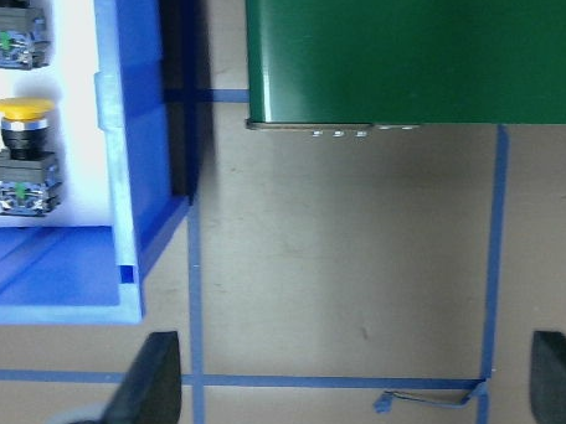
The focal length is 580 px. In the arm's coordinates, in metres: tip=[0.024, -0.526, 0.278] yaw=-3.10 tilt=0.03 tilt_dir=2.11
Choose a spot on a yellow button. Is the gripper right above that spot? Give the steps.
Yellow button: pixel (19, 108)
Going straight down, the gripper lands at: (329, 158)
Offset right in the picture ≈ -0.205 m
Offset up in the picture ≈ 0.048 m
Picture right, in the arm's axes = (cos(yaw), sin(yaw)) = (cos(-3.10), sin(-3.10)) = (-0.999, -0.042)
Picture up, in the arm's axes = (-sin(yaw), cos(yaw)) = (0.042, -0.999)
Move = offset right * picture right + offset up * picture up = -0.205 * (-0.999, -0.042) + 0.048 * (0.042, -0.999) = (0.207, -0.039) m
Goal = tip + move = (0.024, -0.526) + (0.207, -0.039) = (0.231, -0.565) m
Length of the move = sqrt(0.207^2 + (-0.039)^2) = 0.211 m
Lined up (within 0.02 m)? 0.211 >= 0.02, so no
